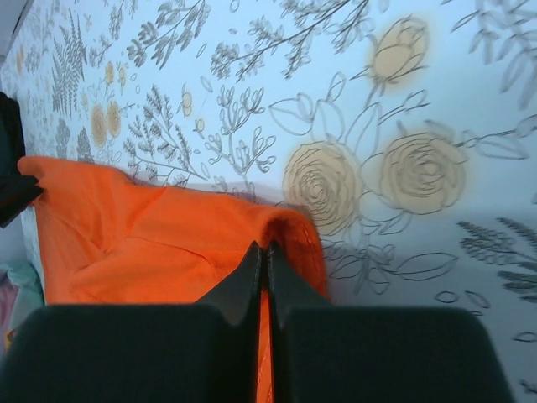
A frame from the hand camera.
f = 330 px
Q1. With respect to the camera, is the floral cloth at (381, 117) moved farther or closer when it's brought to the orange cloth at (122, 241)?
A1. Farther.

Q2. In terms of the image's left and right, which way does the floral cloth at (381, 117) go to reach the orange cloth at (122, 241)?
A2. Left.

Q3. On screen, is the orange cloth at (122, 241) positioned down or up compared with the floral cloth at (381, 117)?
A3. Down.

